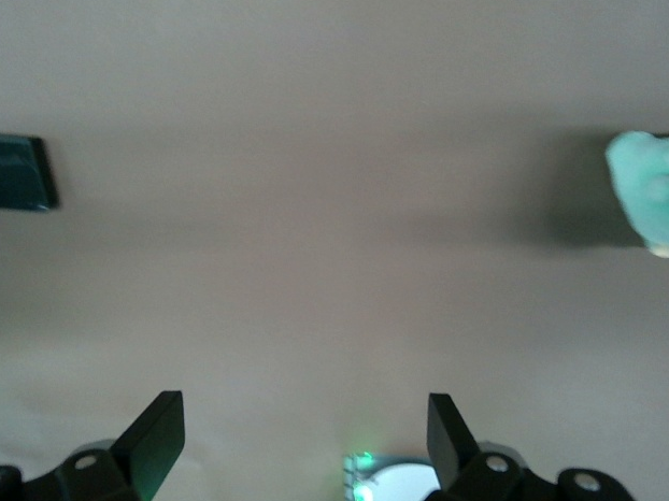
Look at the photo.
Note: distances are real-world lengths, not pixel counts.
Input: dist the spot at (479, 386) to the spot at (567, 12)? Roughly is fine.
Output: The segment joining the spot at (479, 386) and the spot at (567, 12) has a length of 44 cm.
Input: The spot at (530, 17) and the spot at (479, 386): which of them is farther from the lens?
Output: Measured from the camera, the farther of the spot at (530, 17) and the spot at (479, 386) is the spot at (479, 386).
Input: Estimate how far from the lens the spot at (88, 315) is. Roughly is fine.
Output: Along the camera's viewing axis, the spot at (88, 315) is 56 cm out.
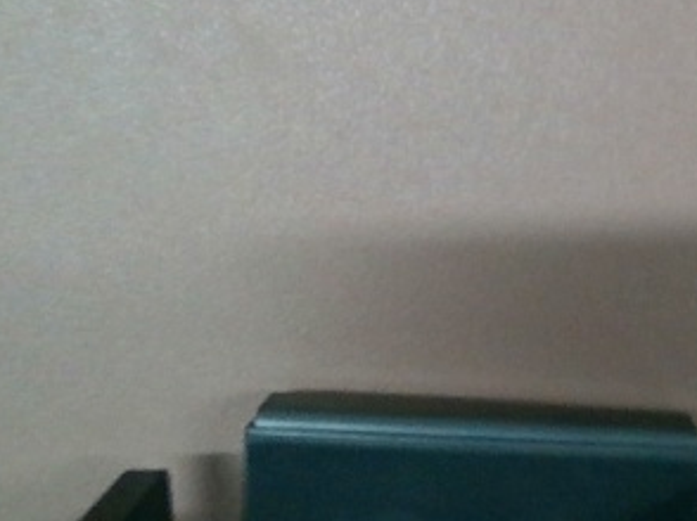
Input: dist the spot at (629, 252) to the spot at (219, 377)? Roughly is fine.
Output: The segment joining the spot at (629, 252) and the spot at (219, 377) has a length of 7 cm.
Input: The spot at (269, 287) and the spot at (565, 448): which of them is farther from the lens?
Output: Measured from the camera, the farther of the spot at (269, 287) and the spot at (565, 448) is the spot at (269, 287).
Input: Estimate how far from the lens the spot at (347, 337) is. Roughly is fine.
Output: Along the camera's viewing axis, the spot at (347, 337) is 16 cm out.
